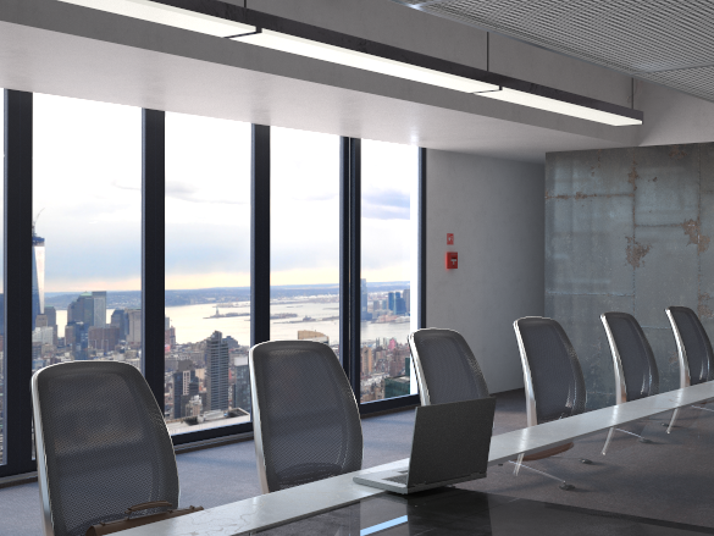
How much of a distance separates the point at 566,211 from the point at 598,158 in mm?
620

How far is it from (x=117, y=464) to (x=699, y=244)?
766 centimetres

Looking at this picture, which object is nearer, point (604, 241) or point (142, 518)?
point (142, 518)

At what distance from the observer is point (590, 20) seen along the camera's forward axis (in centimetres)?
372

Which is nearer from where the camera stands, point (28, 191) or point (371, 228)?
point (28, 191)

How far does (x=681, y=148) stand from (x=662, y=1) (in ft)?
22.4

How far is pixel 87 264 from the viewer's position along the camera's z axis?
301 inches

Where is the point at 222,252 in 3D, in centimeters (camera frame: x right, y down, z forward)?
(-107, -13, 868)

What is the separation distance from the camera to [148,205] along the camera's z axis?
8.05 meters

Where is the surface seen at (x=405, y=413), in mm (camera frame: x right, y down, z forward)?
(465, 1376, 10265)

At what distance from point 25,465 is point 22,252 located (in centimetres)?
141

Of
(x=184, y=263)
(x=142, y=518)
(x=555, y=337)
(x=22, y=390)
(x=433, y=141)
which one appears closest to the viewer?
(x=142, y=518)

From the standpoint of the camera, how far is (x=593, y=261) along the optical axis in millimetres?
10528

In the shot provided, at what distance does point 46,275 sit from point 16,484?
4.54 feet

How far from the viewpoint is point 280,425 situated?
13.1 ft

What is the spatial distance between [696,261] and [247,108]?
15.1 feet

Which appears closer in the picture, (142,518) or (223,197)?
(142,518)

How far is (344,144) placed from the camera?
984 centimetres

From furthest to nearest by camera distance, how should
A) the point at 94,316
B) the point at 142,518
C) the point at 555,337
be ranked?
the point at 94,316 → the point at 555,337 → the point at 142,518

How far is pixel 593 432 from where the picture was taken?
14.9 feet

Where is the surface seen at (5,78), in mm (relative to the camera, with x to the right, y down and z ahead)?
(-2084, -1124, 6487)

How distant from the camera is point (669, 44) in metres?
4.14

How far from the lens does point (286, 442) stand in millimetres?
4003
